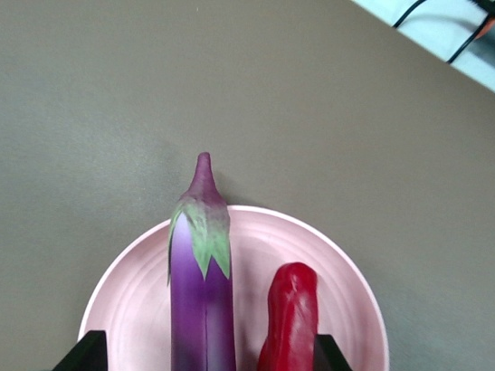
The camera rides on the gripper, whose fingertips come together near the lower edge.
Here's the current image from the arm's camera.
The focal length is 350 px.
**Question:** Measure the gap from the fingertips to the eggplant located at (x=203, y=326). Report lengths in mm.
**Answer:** 22 mm

